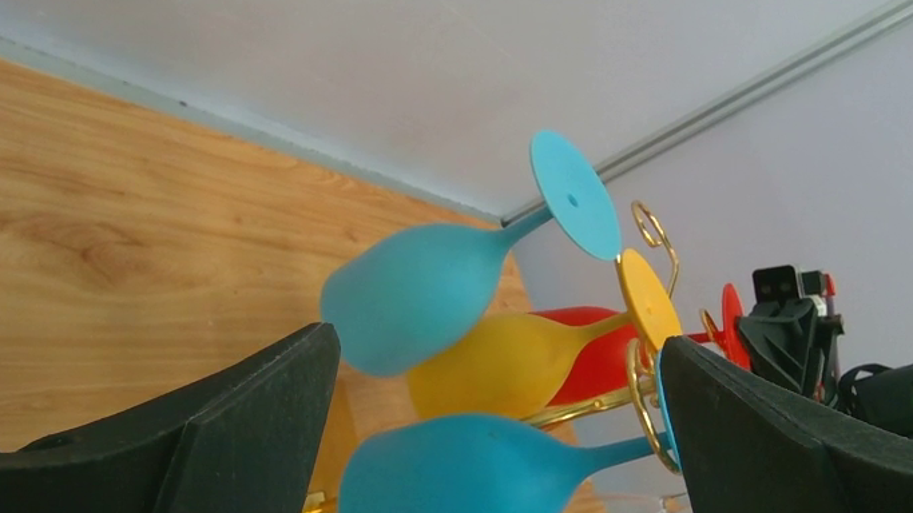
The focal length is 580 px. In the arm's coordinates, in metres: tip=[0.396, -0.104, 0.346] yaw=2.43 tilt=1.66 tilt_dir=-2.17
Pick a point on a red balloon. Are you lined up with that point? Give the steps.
Red balloon: at (595, 377)
Going straight down, the gripper lands: below the picture
Gap right in the picture ≈ 0.201 m
Gap up in the picture ≈ 0.145 m
Picture right, in the arm's axes = (cos(yaw), sin(yaw)) = (cos(2.43), sin(2.43)) = (-0.757, 0.653)
Picture up, in the arm's axes = (-sin(yaw), cos(yaw)) = (-0.653, -0.757)
Move = gap right × picture right + gap up × picture up = 0.201 × (-0.757, 0.653) + 0.145 × (-0.653, -0.757) = (-0.247, 0.021) m
Goal = tip + move = (0.396, -0.104) + (-0.247, 0.021) = (0.149, -0.083) m
Length of the move = √((-0.247)² + 0.021²) = 0.248 m
Lined up (within 0.02 m)? 0.248 ≥ 0.02, so no
